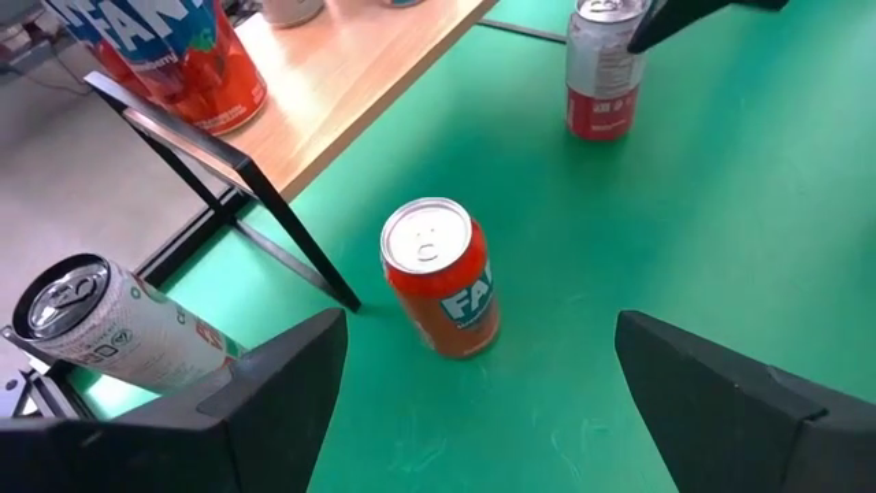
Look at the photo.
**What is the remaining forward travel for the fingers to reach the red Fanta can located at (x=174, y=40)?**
It's 6.9 in.

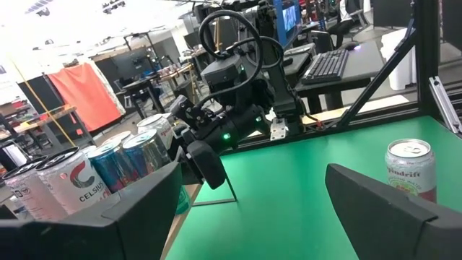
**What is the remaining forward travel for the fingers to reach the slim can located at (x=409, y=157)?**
It's 8.6 in.

